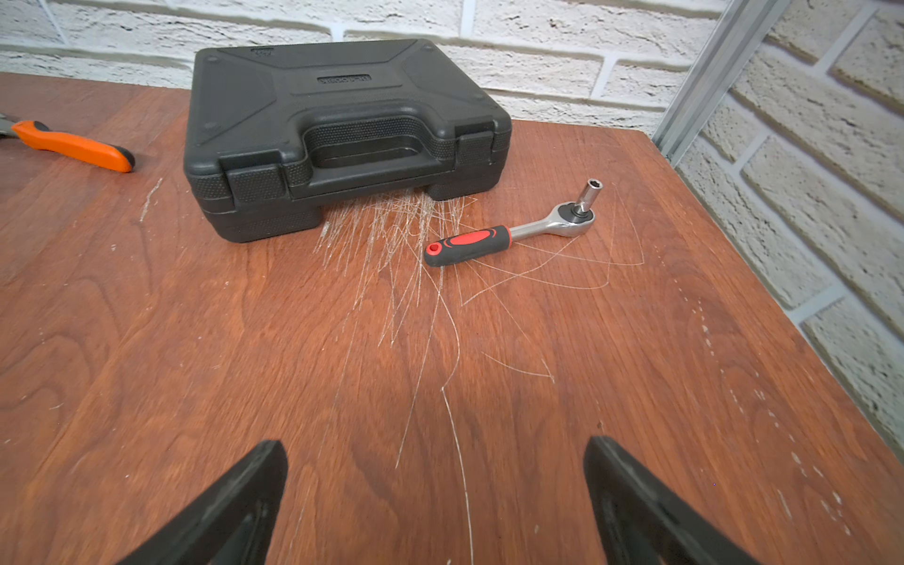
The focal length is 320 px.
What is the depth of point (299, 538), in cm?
13.1
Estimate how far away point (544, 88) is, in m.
0.409
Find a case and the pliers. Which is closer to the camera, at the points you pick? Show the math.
Case: at (318, 124), depth ≈ 21.9 cm
Pliers: at (108, 156), depth ≈ 25.6 cm
Depths: 21.9 < 25.6
Closer: case
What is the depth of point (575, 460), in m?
0.157
